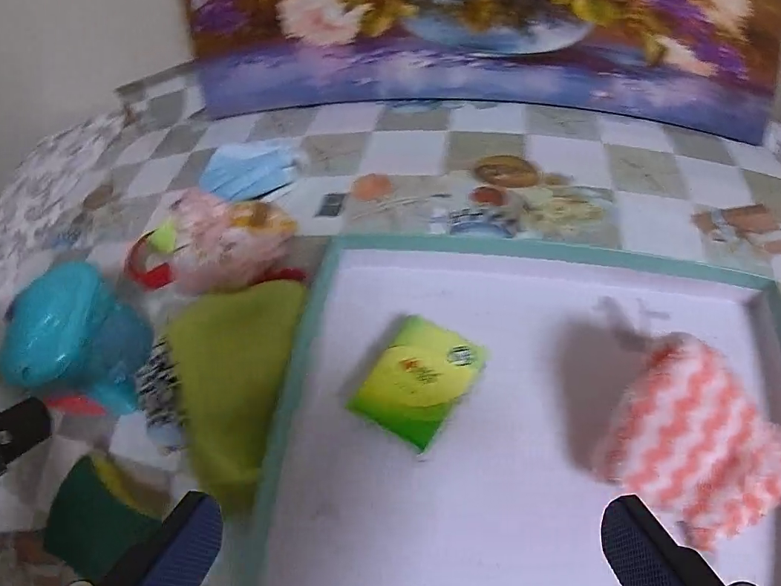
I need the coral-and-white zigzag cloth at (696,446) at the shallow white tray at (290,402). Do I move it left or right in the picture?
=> left
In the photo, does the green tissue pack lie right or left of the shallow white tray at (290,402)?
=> right
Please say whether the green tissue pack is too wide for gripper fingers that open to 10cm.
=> no
